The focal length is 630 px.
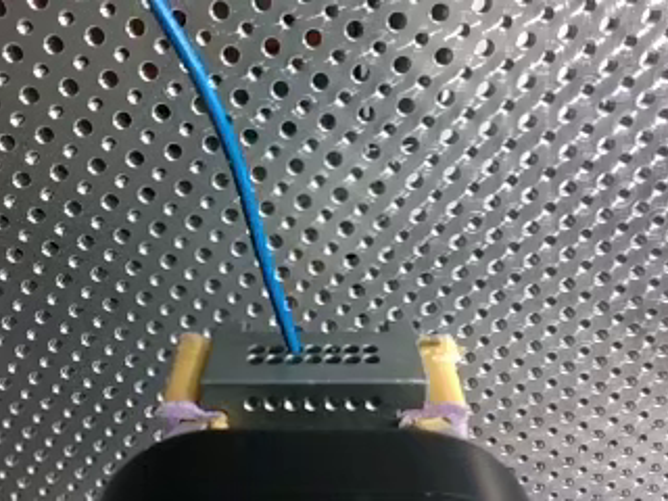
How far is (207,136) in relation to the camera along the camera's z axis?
321mm

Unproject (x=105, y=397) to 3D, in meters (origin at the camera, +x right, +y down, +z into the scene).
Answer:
(-0.141, 0.091, 0.380)

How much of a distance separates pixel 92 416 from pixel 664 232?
35.4 cm

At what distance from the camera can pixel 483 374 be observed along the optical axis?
393 mm

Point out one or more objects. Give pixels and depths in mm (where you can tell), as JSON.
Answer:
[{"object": "blue cable", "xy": [236, 165]}, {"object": "small perforated metal connector", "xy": [312, 368], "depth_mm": 112}]

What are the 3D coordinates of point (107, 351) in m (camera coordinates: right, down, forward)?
(-0.135, 0.060, 0.368)

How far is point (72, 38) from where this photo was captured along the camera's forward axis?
29.2 centimetres

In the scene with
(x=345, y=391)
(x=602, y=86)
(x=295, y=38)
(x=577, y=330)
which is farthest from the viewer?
(x=577, y=330)

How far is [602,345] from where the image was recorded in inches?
15.31

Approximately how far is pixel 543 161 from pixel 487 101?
4.6 cm

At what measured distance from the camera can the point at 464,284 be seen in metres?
0.363

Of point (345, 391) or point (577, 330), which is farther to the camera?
point (577, 330)

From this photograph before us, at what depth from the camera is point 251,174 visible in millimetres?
329

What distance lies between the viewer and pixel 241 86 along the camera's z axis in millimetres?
308

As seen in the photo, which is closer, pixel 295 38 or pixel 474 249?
pixel 295 38

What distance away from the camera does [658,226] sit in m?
0.357

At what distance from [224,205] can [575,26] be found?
19.3 cm

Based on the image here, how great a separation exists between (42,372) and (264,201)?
173 millimetres
